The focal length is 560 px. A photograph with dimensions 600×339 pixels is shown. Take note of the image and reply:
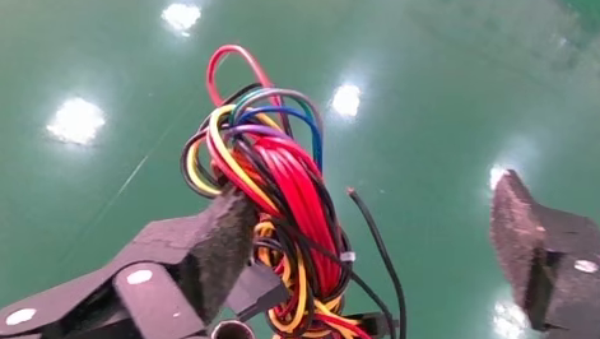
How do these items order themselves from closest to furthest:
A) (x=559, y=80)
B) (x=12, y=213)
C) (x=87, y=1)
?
(x=12, y=213) → (x=87, y=1) → (x=559, y=80)

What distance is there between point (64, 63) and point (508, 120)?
5.273 feet

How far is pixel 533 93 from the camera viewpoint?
2.363 meters

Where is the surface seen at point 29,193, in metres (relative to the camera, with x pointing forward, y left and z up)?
(1.322, 0.623, -0.055)

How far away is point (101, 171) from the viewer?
1.421m

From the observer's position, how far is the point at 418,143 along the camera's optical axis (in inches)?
75.32

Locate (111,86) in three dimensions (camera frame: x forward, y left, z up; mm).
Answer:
(1613, 533, 237)

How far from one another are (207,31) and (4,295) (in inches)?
42.54

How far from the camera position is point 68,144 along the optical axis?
1441 millimetres

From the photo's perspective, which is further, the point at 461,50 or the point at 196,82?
the point at 461,50

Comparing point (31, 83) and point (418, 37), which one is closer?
point (31, 83)

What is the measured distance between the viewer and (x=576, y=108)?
240.3 cm

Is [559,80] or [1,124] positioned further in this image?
[559,80]

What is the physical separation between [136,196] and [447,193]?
0.972m

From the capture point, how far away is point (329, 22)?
7.209 feet

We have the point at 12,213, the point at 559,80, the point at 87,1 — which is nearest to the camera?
the point at 12,213

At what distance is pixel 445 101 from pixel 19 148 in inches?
57.30

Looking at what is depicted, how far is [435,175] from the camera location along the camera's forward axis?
1.834m

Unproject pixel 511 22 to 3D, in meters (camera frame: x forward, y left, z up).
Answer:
(2.728, -1.064, 0.741)

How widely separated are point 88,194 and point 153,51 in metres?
0.584

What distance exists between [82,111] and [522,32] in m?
2.132

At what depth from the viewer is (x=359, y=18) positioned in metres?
2.286

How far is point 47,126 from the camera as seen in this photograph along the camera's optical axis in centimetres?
145.4
